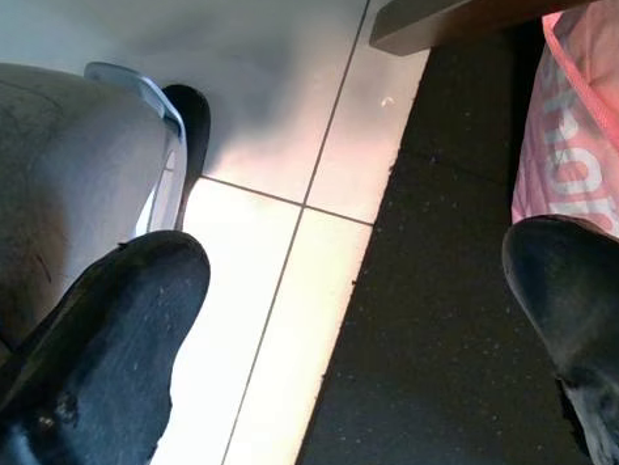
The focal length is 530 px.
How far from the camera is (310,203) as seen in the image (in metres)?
0.592

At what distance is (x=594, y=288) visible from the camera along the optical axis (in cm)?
7.8

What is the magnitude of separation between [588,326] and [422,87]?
53.1 centimetres

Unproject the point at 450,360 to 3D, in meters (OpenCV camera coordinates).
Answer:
(0.167, 0.149, 0.629)

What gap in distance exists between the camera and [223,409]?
2.067ft

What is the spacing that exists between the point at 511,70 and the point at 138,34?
1.327ft

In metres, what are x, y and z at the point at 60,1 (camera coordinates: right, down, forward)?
(-0.246, -0.228, 0.503)

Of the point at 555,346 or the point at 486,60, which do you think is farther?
the point at 486,60

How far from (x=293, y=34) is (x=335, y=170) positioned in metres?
0.153

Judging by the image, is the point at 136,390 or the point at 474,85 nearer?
the point at 136,390

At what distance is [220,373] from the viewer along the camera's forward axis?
622mm

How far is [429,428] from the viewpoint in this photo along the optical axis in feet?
2.109

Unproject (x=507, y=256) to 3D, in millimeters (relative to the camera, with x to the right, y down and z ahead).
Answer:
(39, 4, 103)

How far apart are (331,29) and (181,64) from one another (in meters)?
0.163

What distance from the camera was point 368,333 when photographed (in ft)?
2.029

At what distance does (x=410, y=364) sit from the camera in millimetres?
627

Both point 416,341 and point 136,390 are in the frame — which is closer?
point 136,390

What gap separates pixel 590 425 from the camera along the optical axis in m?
0.078

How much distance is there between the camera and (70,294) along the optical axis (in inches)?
2.86

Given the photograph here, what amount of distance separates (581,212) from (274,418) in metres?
0.423

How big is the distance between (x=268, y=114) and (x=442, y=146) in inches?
7.79
